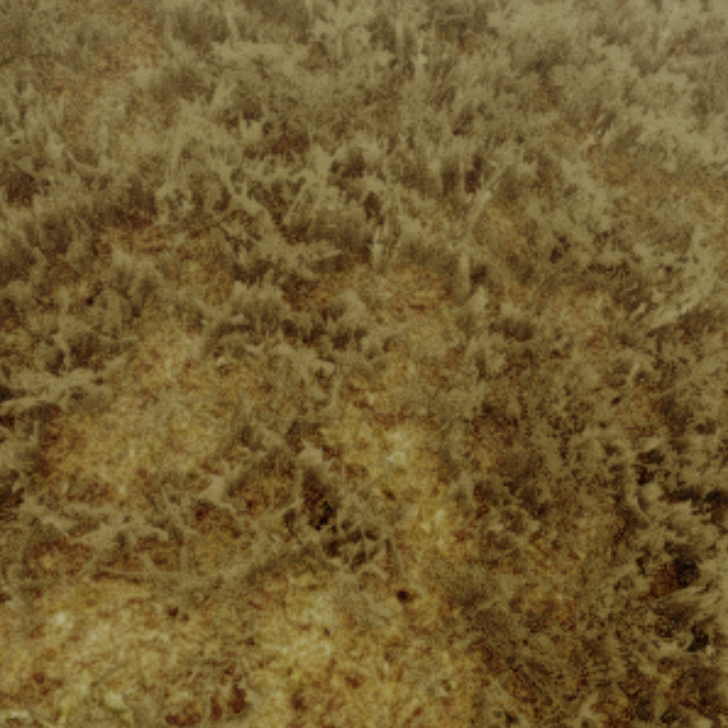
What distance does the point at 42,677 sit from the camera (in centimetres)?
337

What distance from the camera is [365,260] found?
4.41 meters

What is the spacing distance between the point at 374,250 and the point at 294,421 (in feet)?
3.29

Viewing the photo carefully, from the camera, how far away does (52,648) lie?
3413mm

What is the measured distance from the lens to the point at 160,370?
13.0 feet

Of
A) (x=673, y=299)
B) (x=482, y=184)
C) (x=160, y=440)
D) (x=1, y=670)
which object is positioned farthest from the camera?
(x=482, y=184)

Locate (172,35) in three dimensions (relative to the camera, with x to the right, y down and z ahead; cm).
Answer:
(-105, -189, 474)

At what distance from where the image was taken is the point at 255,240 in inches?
157

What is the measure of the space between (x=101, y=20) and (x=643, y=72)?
140 inches

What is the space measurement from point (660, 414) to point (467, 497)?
139 cm

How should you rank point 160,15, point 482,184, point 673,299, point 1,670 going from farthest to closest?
point 160,15 → point 482,184 → point 673,299 → point 1,670

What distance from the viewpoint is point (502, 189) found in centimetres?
471

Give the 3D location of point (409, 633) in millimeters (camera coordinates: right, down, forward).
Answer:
(227, 1206, 3517)

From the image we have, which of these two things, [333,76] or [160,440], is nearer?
[160,440]

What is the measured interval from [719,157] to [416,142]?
2070 millimetres

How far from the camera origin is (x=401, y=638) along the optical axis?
361 centimetres

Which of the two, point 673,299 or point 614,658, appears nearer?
point 614,658

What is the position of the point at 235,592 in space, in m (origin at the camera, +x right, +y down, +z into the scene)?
(-0.50, 0.95, 3.39)

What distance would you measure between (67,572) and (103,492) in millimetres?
359

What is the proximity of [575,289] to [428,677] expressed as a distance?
235 centimetres

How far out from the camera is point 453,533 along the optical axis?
3844 millimetres

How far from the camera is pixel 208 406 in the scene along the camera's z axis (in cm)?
393

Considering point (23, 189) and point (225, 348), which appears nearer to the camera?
point (225, 348)
